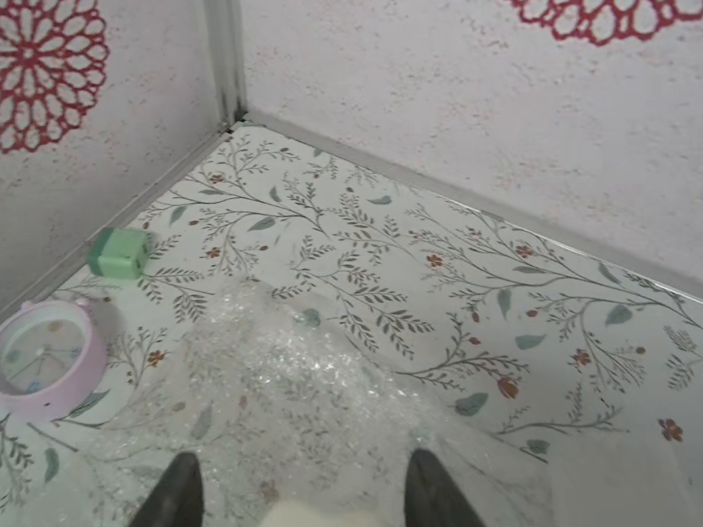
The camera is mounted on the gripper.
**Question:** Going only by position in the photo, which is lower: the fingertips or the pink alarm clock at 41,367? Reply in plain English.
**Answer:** The fingertips are lower in the photo.

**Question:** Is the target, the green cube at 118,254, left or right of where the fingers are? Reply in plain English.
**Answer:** Compared with the jaws, the green cube at 118,254 is off to the left.

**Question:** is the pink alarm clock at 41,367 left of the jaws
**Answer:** yes

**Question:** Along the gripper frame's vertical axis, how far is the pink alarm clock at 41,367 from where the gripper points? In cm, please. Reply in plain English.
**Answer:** The up/down offset of the pink alarm clock at 41,367 from the tool axis, in the gripper frame, is 16.6 centimetres down.

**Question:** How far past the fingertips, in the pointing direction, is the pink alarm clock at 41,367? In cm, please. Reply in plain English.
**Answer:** Counting only the direction the gripper points, the pink alarm clock at 41,367 is ahead of the jaw tips by 20.2 centimetres.

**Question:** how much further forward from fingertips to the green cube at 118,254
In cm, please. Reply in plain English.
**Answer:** Measured along the approach axis, the fingertips are short of the green cube at 118,254 by 30.3 centimetres.

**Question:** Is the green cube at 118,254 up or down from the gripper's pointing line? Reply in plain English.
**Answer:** In the end effector's frame, the vertical direction toward the green cube at 118,254 is down.

